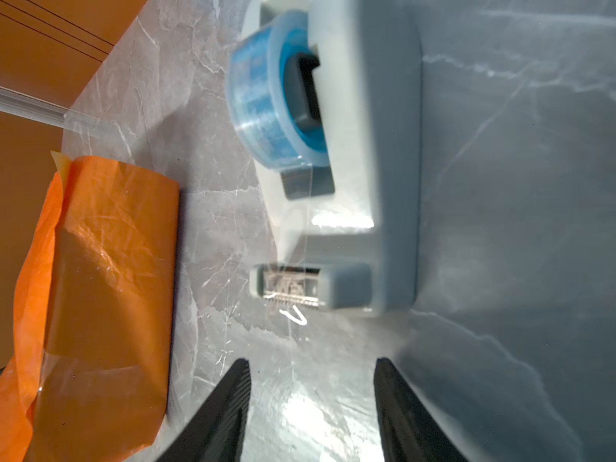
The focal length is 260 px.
measured depth of pixel [411, 248] = 0.095 meters
the paper near [109, 280] vs pixel [184, 184] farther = Pixel [184, 184]
distance between the paper near [109, 280] and the tape dispenser near [369, 180] = 0.197 meters
depth to the tape dispenser near [369, 180] = 0.078 meters
depth at pixel [338, 70] = 0.072 meters
Euclidean distance pixel [438, 420] to pixel [411, 248] = 0.057 meters
measured distance pixel [184, 184] to pixel [158, 250] = 0.057 meters
range pixel [17, 246] to pixel [449, 69] = 0.948 meters
